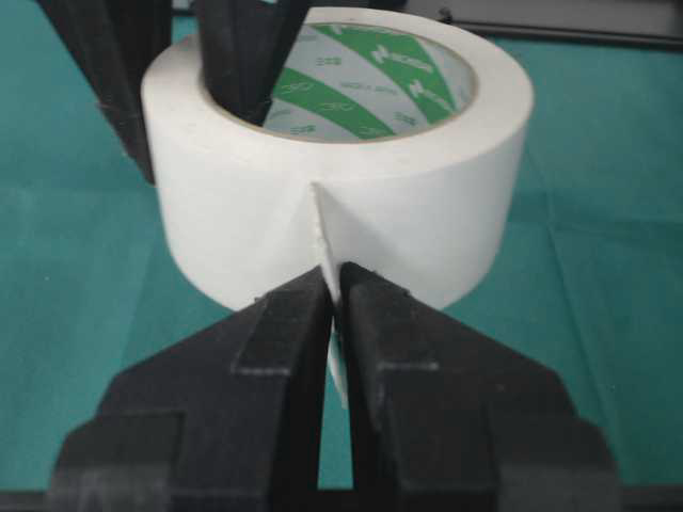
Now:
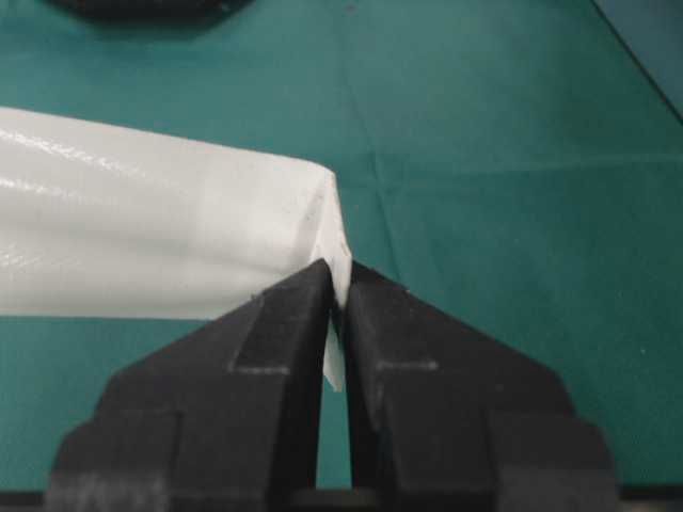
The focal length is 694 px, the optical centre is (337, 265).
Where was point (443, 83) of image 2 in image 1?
[608, 135]
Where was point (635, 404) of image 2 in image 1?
out of view
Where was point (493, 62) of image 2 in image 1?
[656, 118]
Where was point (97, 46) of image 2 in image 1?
hidden
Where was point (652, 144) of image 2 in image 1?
out of view
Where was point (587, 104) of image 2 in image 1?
out of view
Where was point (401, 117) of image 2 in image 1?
[570, 164]
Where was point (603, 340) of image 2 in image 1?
out of view
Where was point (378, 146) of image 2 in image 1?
[549, 188]
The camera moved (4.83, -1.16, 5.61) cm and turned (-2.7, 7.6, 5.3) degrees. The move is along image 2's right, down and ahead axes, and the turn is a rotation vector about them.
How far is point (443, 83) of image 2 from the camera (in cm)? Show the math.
Same point in image 1: (608, 135)
Lens distortion: small
Without the rotation = (608, 135) rotated by (2.7, -7.6, -5.3) degrees = (495, 87)
Disparity in x = 495 - 443 = 52 px
Pixels from centre = 495 - 337 = 158 px
Depth = (focal length * move right - pixels from centre * move ahead) / disparity = (694 * 4.83 - 158 * 5.61) / 52 = (3352.02 - 886.38) / 52 = 2465.64 / 52 = 47.4 cm
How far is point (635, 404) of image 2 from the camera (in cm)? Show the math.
Same point in image 1: out of view, so can't triangulate
Depth by eye ≈ 30.8 cm
